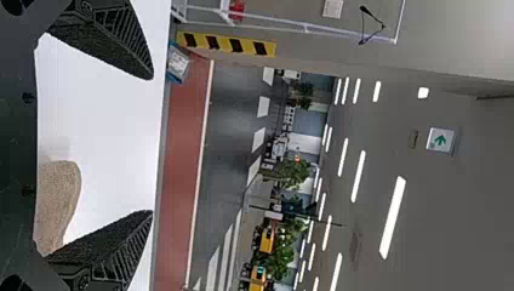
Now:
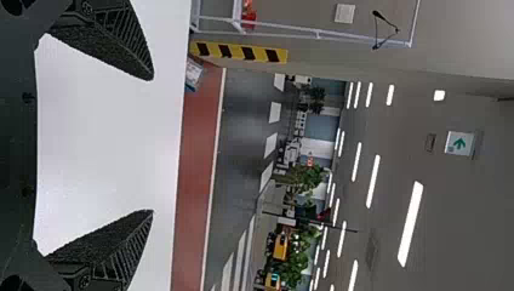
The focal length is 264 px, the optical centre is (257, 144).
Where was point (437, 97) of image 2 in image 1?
[420, 95]
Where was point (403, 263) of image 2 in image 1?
[384, 257]
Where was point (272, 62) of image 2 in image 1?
[259, 55]
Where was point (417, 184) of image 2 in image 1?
[400, 180]
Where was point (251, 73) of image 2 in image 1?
[240, 66]
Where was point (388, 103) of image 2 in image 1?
[374, 100]
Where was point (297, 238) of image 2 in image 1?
[284, 232]
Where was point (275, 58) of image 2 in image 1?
[263, 51]
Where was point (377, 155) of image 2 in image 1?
[363, 151]
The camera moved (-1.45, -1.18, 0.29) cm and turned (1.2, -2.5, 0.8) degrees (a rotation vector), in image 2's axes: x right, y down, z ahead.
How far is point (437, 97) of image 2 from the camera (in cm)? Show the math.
Match in image 1: (420, 95)
Lens distortion: small
Corrected for the turn = (420, 95) rotated by (-1.2, 2.5, -0.8) degrees = (435, 97)
Disparity in x = 435 − 437 = -2 px, too small to triangulate
Depth by eye ≈ 356.6 cm
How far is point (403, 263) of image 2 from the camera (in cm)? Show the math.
Match in image 1: (384, 257)
Lens distortion: small
Corrected for the turn = (384, 257) rotated by (-1.2, 2.5, -0.8) degrees = (401, 264)
Disparity in x = 401 − 403 = -2 px, too small to triangulate
Depth by eye ≈ 376.4 cm
